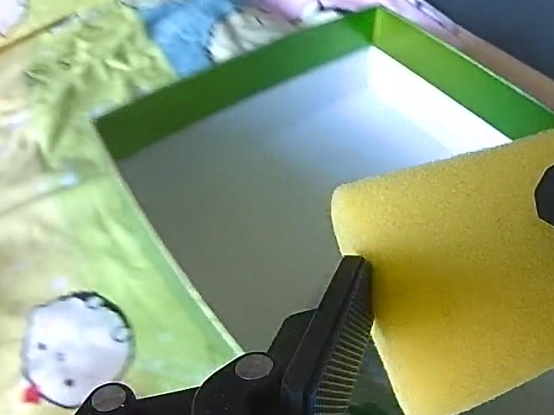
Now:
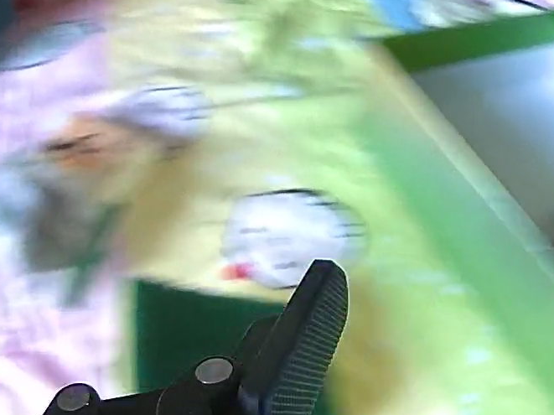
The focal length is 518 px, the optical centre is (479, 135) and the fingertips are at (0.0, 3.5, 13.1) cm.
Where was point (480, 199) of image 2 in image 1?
[191, 297]
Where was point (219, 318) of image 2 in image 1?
out of view
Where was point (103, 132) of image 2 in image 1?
out of view
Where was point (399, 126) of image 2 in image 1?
[135, 213]
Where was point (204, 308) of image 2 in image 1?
out of view
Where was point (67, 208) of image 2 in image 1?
out of view
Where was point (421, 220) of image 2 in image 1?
[187, 312]
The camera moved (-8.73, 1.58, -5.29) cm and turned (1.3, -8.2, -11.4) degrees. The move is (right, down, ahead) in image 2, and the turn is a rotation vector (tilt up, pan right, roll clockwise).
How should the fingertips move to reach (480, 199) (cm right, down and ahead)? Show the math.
Match in image 1: (191, 297)
Lens distortion: too large to triangulate
Depth by eye ≈ 22.3 cm
Right of the camera = (x - centre x) · depth / focal length = (480 - 479) · 22.3 / 518 = 0.0 cm
Down from the camera = (y - centre y) · depth / focal length = (199 - 135) · 22.3 / 518 = 2.8 cm
Offset = (right, down, depth) - fingertips = (0.0, 2.8, 22.3) - (0.0, 3.5, 13.1) = (0.0, -0.7, 9.2) cm
Is that point where the fingertips would close? no
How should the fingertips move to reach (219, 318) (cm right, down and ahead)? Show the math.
Match in image 1: out of view, so can't triangulate
Depth by eye ≈ 16.5 cm
Right of the camera ≈ -9.6 cm
Down from the camera ≈ 6.7 cm
Offset = (right, down, depth) - fingertips = (-9.6, 6.7, 16.5) - (0.0, 3.5, 13.1) = (-9.6, 3.2, 3.4) cm
Is that point where the fingertips would close? no
